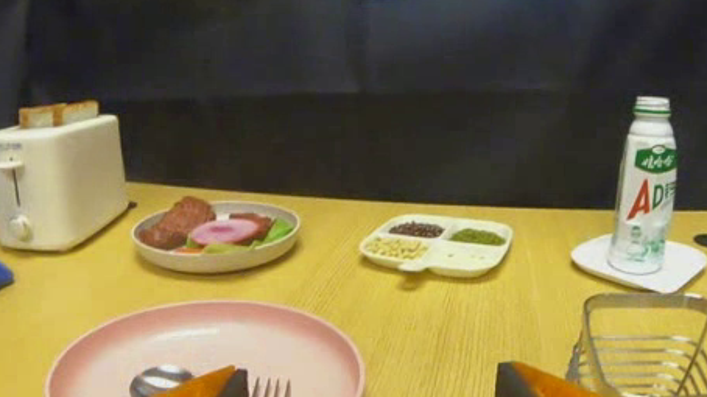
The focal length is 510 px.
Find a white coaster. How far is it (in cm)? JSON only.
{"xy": [675, 270], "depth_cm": 45.1}
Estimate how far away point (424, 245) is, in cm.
55.5
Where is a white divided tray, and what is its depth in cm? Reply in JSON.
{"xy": [438, 243], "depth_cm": 55.9}
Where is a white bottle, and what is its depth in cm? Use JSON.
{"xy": [645, 184], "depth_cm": 43.6}
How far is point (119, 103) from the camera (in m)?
0.916
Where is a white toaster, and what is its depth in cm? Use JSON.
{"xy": [52, 179], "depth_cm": 51.6}
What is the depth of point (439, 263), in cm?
50.7
